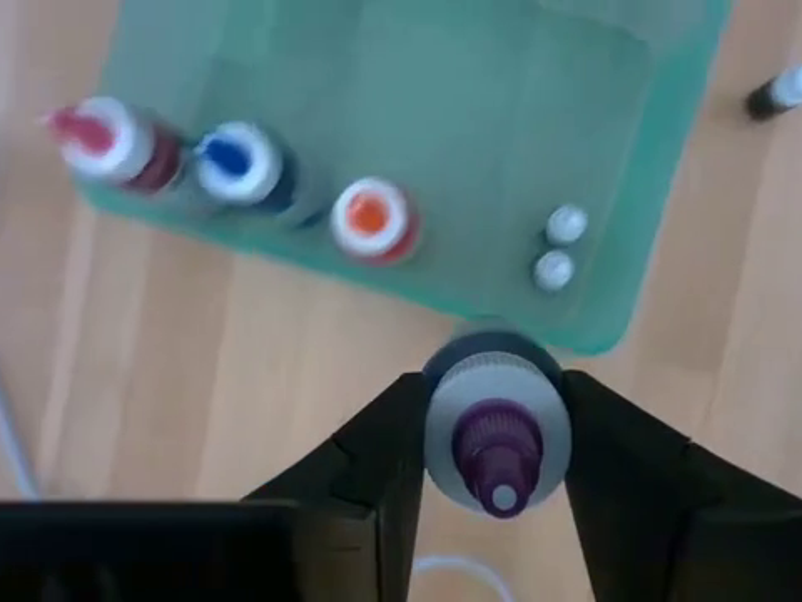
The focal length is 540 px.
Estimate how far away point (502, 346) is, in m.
0.107
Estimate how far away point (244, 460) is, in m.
0.311
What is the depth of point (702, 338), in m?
0.308
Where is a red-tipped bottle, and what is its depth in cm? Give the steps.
Position in the image: (122, 149)
Edges: (103, 181), (126, 105)
Span in the image = √((126 − 103)² + (181 − 105)²) = 79 px
Physical span ≈ 3.0 cm
Depth = focal length × physical span / span in the image = 540 × 3.0 / 79 = 20.5 cm
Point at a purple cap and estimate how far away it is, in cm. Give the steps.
Position in the image: (497, 450)
Edges: (455, 459), (542, 459)
Span in the image = 542 − 455 = 87 px
Physical span ≈ 1.4 cm
Depth = focal length × physical span / span in the image = 540 × 1.4 / 87 = 8.7 cm
